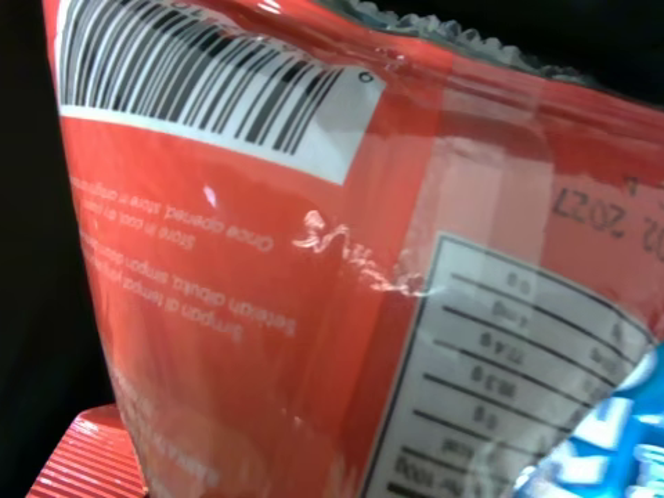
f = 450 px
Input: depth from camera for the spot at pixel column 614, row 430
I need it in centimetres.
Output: The spot at pixel column 614, row 430 sits about 12.1 cm away.
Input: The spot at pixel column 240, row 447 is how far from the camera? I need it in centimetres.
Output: Close to 5.8 cm.
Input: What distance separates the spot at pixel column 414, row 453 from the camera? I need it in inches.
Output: Depth: 2.1 in.
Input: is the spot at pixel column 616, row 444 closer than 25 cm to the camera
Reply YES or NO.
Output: YES.
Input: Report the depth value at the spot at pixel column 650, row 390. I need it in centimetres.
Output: Estimated at 11.8 cm.
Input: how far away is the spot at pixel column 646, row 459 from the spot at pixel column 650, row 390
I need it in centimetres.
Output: The distance is about 1.8 cm.
